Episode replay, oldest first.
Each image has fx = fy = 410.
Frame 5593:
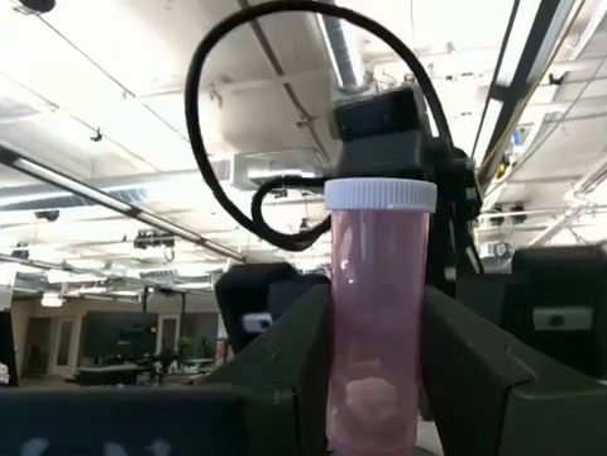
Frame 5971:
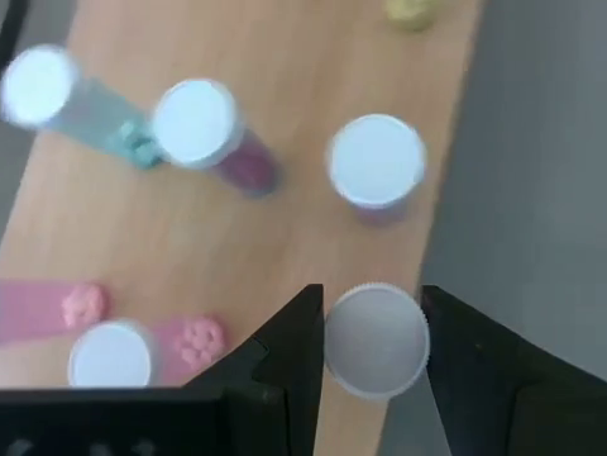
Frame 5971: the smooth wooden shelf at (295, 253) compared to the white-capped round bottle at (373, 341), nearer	The white-capped round bottle.
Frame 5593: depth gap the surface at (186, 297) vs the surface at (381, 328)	15 ft.
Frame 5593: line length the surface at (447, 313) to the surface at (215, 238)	15 ft.
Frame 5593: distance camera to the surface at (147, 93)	9 ft.
